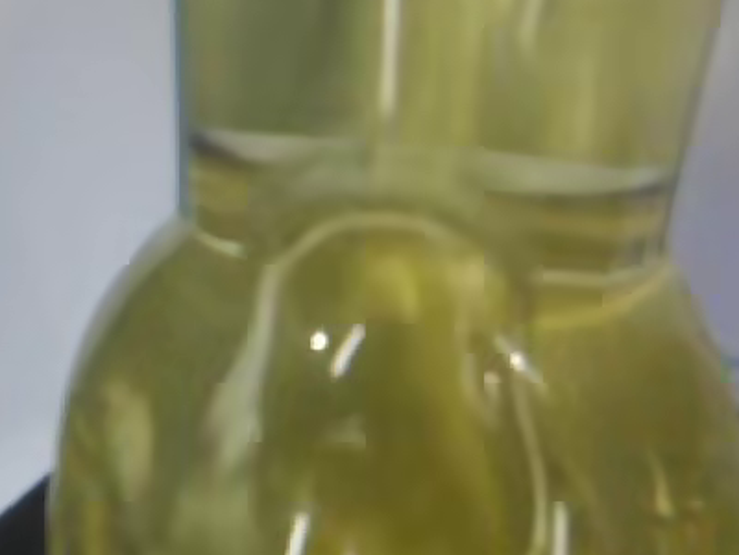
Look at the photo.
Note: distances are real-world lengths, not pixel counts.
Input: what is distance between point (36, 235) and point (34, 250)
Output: 0.5 cm.
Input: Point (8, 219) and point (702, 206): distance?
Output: 23.6 cm.
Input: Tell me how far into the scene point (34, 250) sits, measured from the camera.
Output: 31.8 cm.
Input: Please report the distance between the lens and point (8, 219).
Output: 31.9 cm.
